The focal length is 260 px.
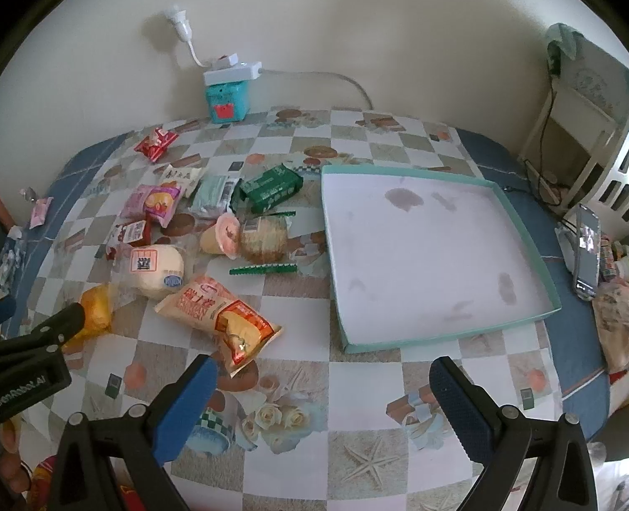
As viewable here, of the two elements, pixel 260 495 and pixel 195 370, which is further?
pixel 260 495

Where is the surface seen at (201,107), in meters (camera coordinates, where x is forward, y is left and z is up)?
(0.497, 0.270, 0.361)

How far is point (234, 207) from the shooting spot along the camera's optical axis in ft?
1.022

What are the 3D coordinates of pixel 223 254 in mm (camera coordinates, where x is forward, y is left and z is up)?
(264, 98, 2)

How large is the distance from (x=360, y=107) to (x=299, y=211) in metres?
0.372

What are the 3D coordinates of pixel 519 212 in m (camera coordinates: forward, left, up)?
(0.345, -0.363, 0.088)

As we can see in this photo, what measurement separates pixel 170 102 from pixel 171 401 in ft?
2.194

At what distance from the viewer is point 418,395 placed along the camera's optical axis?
0.613 ft

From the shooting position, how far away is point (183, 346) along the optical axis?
0.211 metres

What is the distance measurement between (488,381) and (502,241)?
8.13 inches

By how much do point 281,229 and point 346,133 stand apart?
0.911ft

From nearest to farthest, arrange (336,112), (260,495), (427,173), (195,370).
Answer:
(195,370)
(260,495)
(427,173)
(336,112)

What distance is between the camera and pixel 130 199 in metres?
0.292

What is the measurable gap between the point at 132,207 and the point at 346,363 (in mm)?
335

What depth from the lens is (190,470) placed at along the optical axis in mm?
138

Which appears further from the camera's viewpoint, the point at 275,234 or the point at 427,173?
the point at 427,173

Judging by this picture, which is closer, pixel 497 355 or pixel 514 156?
pixel 497 355

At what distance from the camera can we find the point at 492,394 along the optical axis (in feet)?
0.594

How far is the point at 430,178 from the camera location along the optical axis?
33.9 cm

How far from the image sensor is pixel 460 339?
0.724 ft

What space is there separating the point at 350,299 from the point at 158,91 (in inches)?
25.53

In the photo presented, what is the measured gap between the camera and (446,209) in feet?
1.072

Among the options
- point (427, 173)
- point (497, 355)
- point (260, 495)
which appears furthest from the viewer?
point (427, 173)
